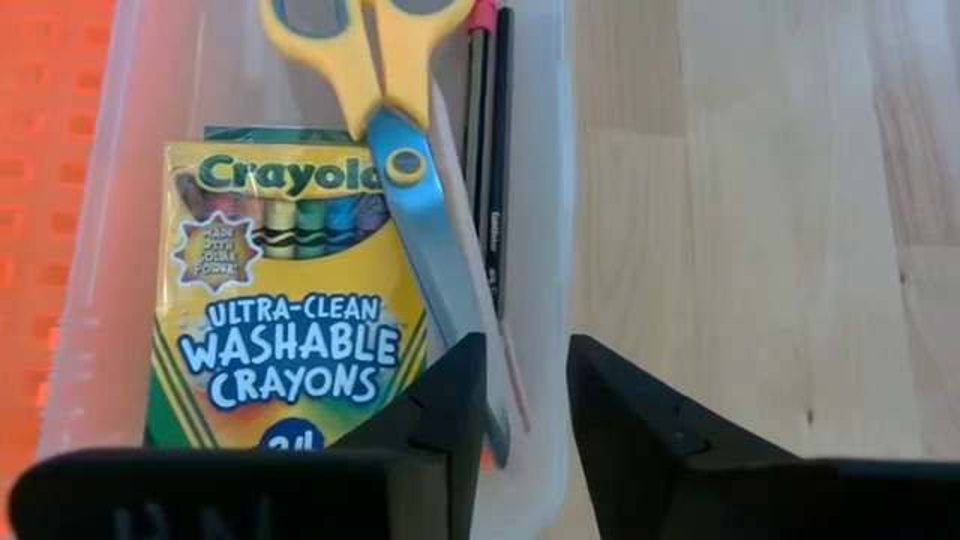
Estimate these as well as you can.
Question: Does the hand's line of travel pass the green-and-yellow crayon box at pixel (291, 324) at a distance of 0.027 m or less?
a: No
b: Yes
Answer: a

